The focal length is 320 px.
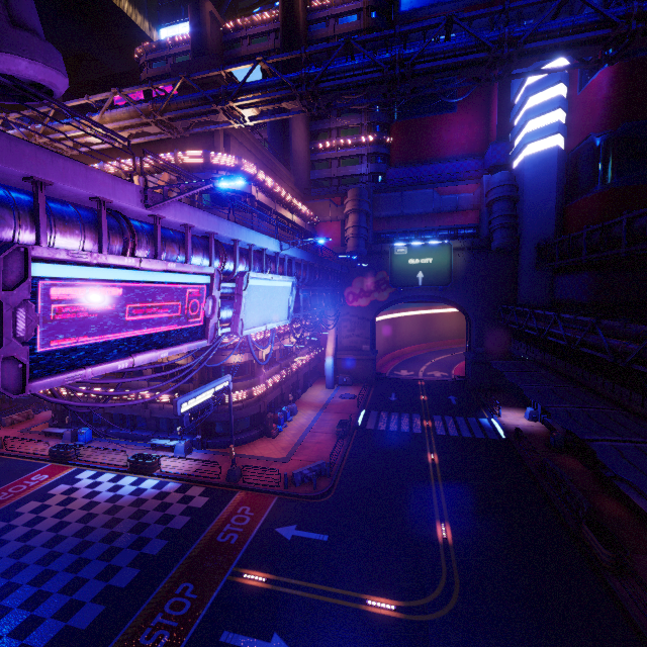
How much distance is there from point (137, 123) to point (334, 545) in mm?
28673

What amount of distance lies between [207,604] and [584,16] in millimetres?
30232

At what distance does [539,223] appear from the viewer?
36125 millimetres

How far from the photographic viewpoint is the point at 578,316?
68.6 ft

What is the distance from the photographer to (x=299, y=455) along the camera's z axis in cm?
2512

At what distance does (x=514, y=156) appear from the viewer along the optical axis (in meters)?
40.3

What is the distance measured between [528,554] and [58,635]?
20163mm

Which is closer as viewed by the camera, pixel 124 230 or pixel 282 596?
pixel 124 230

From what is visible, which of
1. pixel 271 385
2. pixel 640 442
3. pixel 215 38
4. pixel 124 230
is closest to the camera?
pixel 124 230

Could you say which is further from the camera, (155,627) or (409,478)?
(409,478)

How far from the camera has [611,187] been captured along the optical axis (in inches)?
1109

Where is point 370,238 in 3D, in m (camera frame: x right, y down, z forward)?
(5.98, -10.86, 41.12)

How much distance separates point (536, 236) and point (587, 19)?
1000 inches

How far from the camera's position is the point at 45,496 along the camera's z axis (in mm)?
20922

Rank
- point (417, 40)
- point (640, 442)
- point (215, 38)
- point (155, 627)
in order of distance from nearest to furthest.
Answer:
1. point (155, 627)
2. point (640, 442)
3. point (417, 40)
4. point (215, 38)

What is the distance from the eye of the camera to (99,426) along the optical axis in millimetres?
29797

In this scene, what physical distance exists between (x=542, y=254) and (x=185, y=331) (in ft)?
125

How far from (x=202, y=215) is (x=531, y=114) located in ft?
135

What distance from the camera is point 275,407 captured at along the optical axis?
109 ft

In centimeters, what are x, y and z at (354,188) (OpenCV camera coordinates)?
(386, -1688, 4047)

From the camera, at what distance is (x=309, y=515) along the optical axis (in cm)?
1862

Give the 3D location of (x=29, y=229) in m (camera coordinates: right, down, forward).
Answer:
(-6.39, -2.04, 7.04)

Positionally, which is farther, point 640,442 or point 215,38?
point 215,38
